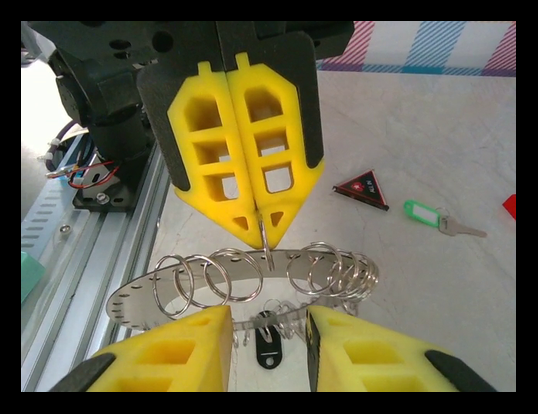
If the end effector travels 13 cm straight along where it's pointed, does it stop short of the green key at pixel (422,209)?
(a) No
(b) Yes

(b) Yes

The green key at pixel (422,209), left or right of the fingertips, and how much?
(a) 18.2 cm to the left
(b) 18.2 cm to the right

(b) 18.2 cm to the right

